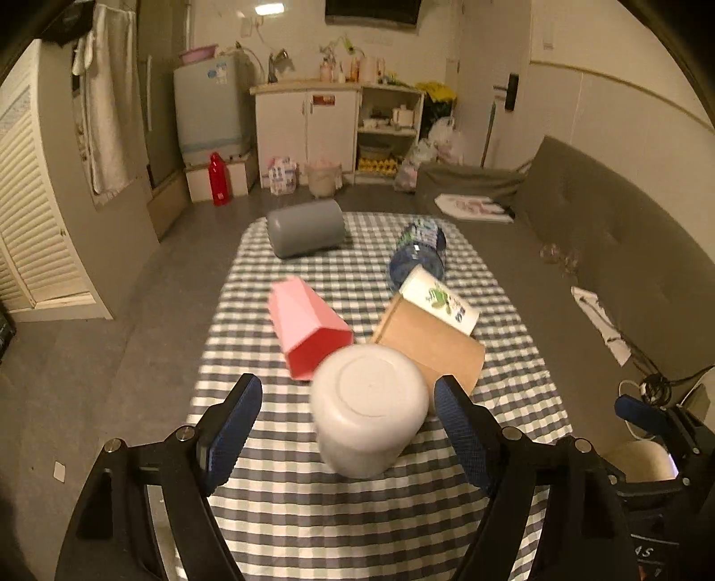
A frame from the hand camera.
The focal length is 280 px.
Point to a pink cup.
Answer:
(309, 328)
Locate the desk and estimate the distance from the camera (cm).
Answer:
(313, 514), 16.3 cm
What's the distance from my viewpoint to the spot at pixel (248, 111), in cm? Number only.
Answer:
149.8
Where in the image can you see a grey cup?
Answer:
(306, 228)
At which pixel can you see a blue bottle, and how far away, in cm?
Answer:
(418, 255), 30.4 cm
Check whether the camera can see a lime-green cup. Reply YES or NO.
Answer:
NO.
